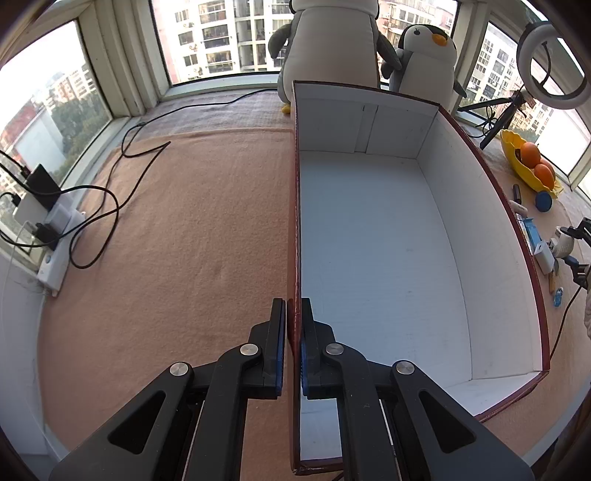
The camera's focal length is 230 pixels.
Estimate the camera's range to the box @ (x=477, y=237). 6.7 inches
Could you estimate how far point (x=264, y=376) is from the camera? 2.7 inches
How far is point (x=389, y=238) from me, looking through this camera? 8.8 inches
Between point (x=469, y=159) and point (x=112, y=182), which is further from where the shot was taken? point (x=112, y=182)
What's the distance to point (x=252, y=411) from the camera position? 5.8 inches
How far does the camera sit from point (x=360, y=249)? 8.5 inches
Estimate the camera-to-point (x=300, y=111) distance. 9.2 inches
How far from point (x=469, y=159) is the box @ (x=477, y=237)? 3.2 inches
